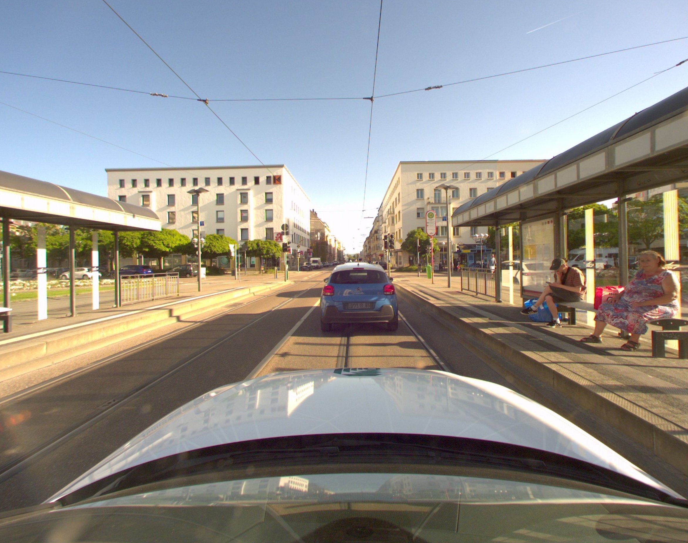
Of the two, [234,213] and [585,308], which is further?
[234,213]

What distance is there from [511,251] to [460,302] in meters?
1.92

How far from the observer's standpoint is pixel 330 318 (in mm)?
5920

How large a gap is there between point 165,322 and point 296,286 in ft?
35.1

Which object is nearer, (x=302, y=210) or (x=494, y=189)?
(x=494, y=189)

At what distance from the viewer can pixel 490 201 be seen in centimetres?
585

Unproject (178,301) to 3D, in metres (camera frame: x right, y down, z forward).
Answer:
(-5.39, 0.96, 9.57)

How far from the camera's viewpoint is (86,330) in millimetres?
5535

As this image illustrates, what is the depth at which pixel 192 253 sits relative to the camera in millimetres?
41179

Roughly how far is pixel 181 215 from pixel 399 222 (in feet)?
124

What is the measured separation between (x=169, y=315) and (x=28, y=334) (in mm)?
2712

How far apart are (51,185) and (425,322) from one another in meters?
8.48

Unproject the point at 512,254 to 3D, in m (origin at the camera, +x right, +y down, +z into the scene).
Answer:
(4.53, -0.46, 7.52)

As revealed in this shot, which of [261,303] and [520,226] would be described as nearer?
[520,226]

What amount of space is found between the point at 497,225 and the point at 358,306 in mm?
5146

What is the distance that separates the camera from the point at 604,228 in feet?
114

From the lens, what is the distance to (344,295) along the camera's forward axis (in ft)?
19.6

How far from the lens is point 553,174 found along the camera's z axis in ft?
12.9

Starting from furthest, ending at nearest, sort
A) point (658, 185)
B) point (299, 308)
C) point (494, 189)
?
point (299, 308)
point (494, 189)
point (658, 185)

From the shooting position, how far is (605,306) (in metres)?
3.93

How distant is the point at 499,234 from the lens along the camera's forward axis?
8176 millimetres

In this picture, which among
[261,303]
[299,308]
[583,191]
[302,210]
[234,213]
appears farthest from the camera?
[302,210]

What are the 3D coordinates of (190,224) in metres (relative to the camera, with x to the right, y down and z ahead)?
(-25.96, -7.87, 49.16)
